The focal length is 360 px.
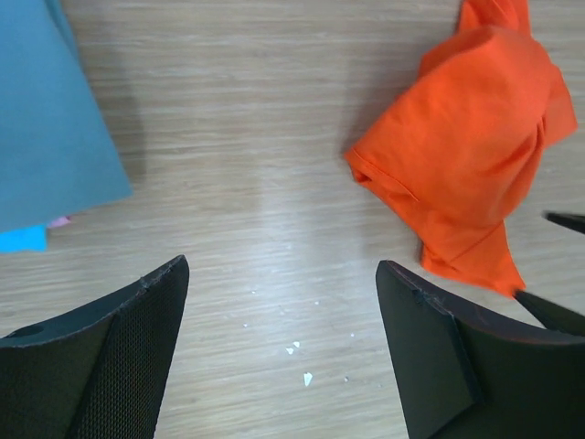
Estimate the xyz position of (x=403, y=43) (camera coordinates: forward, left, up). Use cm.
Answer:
(38.4, -11.9, 19.2)

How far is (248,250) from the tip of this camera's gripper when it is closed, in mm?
234

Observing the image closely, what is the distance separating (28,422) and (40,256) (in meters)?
0.342

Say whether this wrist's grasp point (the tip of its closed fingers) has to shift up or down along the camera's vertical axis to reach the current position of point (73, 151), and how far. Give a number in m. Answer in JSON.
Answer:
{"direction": "up", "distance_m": 0.073}

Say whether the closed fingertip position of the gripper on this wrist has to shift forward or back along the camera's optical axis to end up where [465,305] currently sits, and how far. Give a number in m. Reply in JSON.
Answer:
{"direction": "back", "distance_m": 0.054}

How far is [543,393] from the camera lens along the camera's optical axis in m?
0.057

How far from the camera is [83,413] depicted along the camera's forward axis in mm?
72

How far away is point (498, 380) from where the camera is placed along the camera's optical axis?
66mm

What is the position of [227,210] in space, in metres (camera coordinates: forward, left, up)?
(0.369, 0.068, 0.011)

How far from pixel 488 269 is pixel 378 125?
0.222m

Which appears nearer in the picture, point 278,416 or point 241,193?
point 241,193

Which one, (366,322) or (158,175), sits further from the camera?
(366,322)

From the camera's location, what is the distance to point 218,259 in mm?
374

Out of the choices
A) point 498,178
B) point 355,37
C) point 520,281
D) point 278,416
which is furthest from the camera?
point 520,281

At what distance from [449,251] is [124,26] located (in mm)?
402

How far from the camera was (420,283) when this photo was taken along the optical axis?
113 millimetres

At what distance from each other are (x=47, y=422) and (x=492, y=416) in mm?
84

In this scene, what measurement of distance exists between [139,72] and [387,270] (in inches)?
12.37

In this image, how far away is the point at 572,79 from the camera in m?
0.430

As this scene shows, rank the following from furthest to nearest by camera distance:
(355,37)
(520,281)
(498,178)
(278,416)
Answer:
1. (520,281)
2. (278,416)
3. (355,37)
4. (498,178)

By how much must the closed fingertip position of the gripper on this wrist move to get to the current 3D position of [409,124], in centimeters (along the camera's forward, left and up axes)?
(18.0, -11.1, 10.7)

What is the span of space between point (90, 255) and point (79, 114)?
14.1cm

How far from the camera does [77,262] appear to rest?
0.347 metres

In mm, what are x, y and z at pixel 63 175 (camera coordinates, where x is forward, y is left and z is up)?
(277, 179, 36)

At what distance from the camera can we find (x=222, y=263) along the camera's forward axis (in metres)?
0.375

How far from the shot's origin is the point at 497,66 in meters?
0.286
